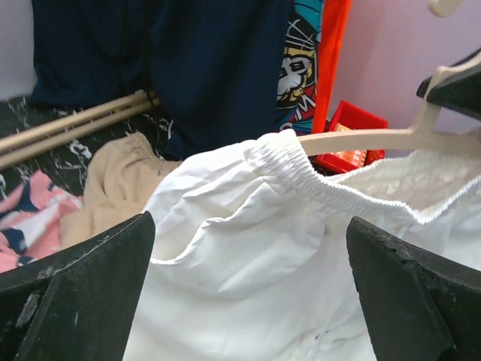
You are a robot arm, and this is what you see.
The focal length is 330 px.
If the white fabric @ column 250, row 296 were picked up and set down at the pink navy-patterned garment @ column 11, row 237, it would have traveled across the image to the left.
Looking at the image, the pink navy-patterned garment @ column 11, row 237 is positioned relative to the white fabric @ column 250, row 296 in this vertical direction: up.
